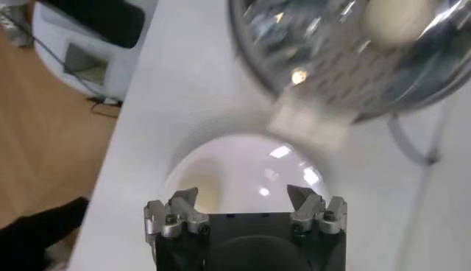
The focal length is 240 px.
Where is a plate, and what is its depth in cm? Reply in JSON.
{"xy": [257, 159], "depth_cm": 44.8}
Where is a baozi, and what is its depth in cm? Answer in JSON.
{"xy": [398, 19], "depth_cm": 28.8}
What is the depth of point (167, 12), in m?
0.456
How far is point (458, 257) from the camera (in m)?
0.473
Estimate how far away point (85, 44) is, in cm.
94.0
